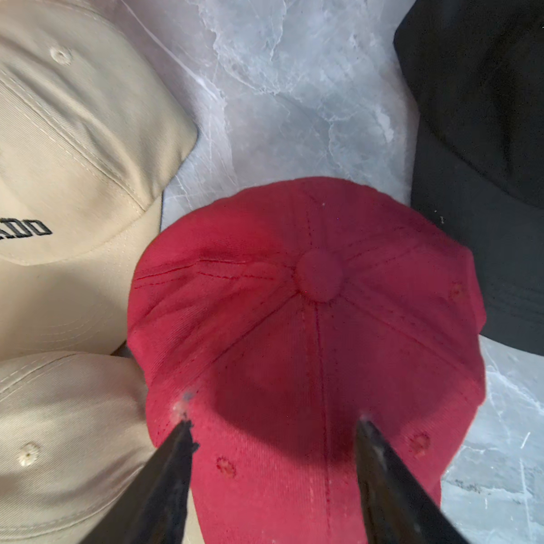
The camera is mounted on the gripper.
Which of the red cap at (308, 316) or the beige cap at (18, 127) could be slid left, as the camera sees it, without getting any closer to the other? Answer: The beige cap
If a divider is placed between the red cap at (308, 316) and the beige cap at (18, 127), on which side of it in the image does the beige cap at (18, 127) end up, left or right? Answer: Left
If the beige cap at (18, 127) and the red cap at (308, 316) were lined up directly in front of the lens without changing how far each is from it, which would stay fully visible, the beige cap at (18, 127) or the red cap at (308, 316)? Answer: The red cap
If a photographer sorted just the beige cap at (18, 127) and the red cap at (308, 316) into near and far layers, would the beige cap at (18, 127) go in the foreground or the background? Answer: The background
